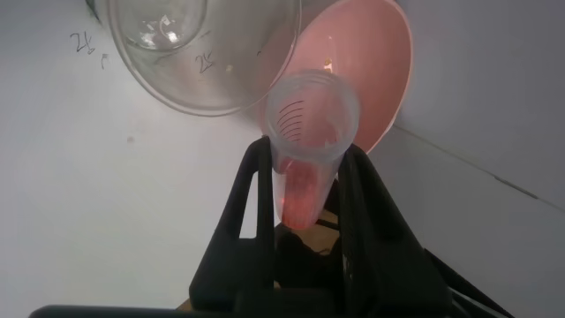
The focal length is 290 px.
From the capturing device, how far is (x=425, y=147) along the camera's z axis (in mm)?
416

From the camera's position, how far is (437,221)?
1.677ft

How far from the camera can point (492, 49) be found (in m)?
0.252

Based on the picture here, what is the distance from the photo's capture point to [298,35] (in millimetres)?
175

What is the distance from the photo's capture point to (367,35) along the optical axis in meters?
0.248

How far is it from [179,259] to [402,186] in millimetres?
420

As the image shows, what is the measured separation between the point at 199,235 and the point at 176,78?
17.3 centimetres

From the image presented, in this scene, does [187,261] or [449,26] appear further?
[187,261]

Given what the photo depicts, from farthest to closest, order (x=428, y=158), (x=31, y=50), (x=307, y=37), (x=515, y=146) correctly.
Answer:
(x=428, y=158) > (x=515, y=146) > (x=307, y=37) > (x=31, y=50)

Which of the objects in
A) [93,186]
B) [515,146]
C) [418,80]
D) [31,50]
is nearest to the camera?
[31,50]

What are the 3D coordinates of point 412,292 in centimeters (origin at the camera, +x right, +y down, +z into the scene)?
(3.1, 3.1, 6.7)

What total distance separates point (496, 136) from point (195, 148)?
31.3cm

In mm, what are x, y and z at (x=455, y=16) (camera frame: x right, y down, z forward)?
(160, -133, 259)

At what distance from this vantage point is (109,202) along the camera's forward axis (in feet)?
0.773

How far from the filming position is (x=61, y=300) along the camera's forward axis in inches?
10.09

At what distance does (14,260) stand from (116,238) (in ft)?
0.223

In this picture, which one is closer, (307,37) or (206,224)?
(307,37)

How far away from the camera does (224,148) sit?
274 mm

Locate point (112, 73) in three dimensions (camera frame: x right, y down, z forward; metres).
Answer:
(-0.113, -0.059, 0.191)

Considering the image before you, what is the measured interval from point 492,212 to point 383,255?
401 millimetres

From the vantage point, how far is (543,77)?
233 millimetres

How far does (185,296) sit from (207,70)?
0.276 meters

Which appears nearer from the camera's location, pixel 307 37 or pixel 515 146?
pixel 307 37
